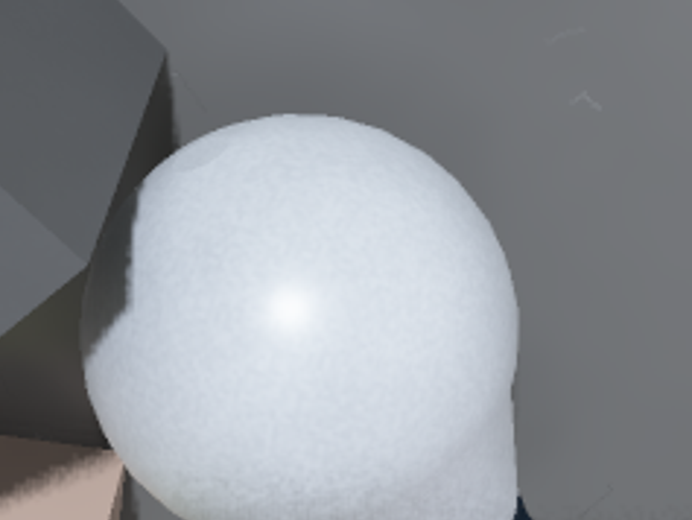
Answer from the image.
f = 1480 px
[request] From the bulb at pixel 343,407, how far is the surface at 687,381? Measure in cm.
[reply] 6.7cm.
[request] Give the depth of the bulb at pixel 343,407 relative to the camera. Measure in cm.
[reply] 13.5cm.
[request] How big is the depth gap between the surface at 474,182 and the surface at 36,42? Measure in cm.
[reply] 3.1cm.
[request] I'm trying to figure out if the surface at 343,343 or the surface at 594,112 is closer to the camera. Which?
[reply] The surface at 343,343.
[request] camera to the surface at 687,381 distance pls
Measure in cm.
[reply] 18.6cm.
